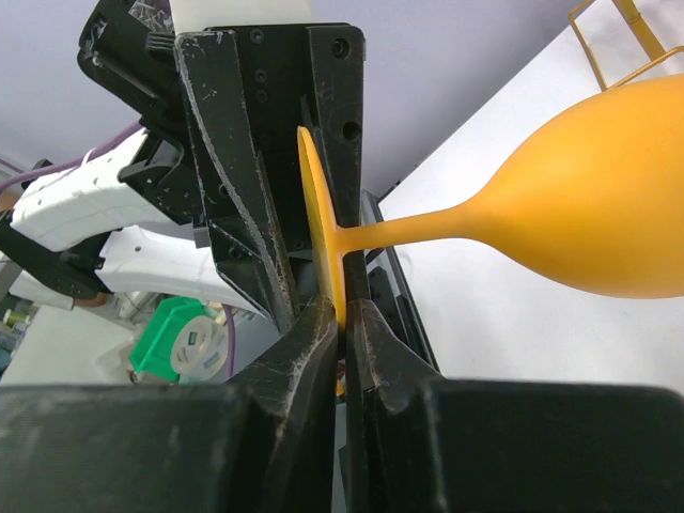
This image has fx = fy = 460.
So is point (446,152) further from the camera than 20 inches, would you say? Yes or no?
yes

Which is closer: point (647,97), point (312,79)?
point (647,97)

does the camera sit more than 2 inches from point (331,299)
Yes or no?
yes

